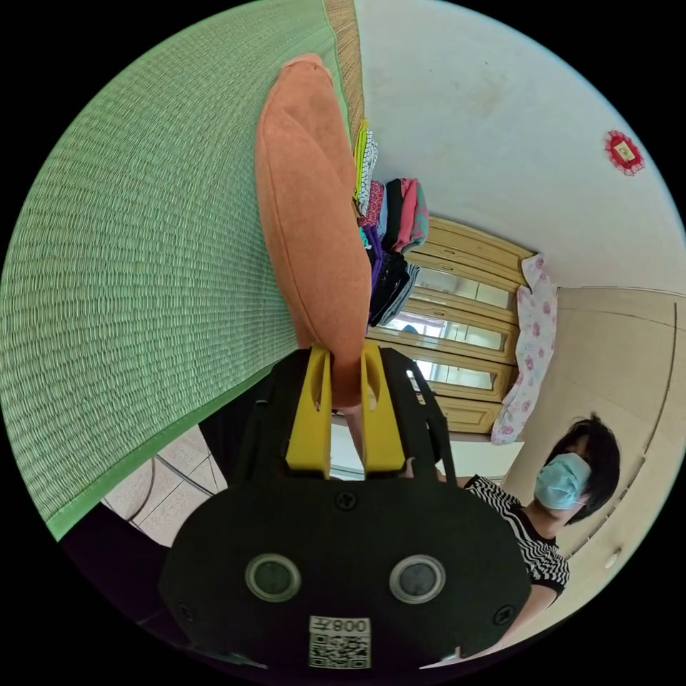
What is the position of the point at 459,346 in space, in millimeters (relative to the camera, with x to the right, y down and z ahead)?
(1010, -36, 1645)

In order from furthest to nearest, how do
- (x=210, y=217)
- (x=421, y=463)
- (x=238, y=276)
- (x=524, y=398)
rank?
(x=524, y=398), (x=238, y=276), (x=210, y=217), (x=421, y=463)

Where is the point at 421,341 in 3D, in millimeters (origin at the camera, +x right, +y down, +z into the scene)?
(645, -79, 1677)

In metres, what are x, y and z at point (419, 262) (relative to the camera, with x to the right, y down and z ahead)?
(0.598, -0.725, 1.501)

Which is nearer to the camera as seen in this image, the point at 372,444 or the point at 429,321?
the point at 372,444

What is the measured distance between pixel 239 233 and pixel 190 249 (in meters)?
0.073

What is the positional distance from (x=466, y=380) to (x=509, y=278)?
3.517 ft

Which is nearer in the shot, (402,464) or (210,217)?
(402,464)

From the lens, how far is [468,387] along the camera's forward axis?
5.547 ft

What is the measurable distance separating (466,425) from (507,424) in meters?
0.464

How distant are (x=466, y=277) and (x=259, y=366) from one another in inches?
70.87

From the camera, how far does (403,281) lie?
1095 millimetres

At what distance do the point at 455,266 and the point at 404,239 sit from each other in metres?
0.685

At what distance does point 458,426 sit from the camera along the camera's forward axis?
1.769m

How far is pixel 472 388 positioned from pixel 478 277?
1.030 metres

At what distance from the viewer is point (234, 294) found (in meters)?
0.210

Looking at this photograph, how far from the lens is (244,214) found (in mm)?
185

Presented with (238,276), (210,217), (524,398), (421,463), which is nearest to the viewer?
(421,463)

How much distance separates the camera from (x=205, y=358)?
7.19 inches

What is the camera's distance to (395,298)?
110.1 centimetres

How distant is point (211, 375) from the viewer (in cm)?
19.5

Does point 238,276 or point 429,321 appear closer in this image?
point 238,276

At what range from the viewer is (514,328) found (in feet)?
4.993
